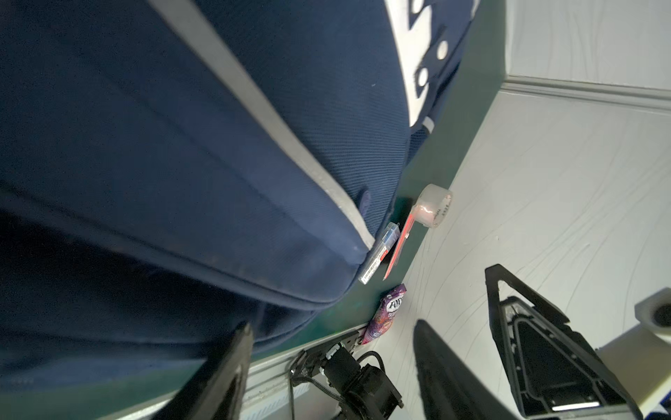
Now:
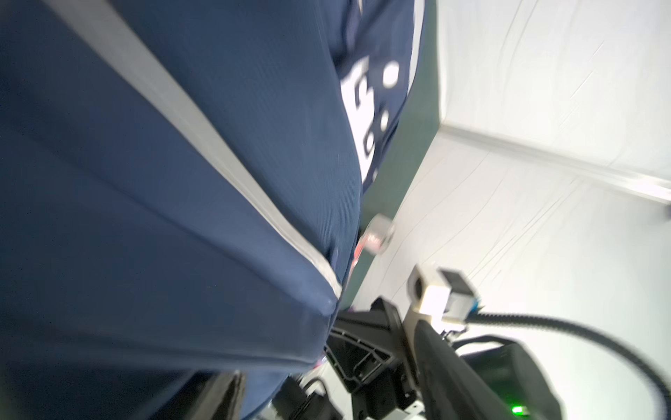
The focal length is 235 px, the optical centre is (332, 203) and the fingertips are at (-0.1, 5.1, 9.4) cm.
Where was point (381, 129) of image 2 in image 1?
[437, 61]
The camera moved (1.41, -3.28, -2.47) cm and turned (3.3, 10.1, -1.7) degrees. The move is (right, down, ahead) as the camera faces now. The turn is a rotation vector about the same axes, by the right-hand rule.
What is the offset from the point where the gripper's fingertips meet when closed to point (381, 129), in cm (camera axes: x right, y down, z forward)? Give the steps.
Match in image 1: (437, 61)
Lens distortion: small
Without the rotation = (437, 61) rotated by (-3.3, -10.1, 1.7) degrees = (392, 89)
Disparity in y = 89 - 129 = -40 px
Pixels from centre = 89 - 203 = -114 px
Depth = (focal length × move down - pixels from centre × move ahead) / disparity = (235 × (-3.28) - (-114) × (-2.47)) / (-40) = (-770.8 - 281.58) / (-40) = -1052.38 / (-40) = 26.3 cm
Right of the camera ≈ 5.5 cm
Down from the camera ≈ -7.7 cm
Offset = (right, down, depth) - fingertips = (5.5, -7.7, 26.3) - (-0.1, 5.1, 9.4) = (5.6, -12.8, 16.9) cm
Between the fingers? no
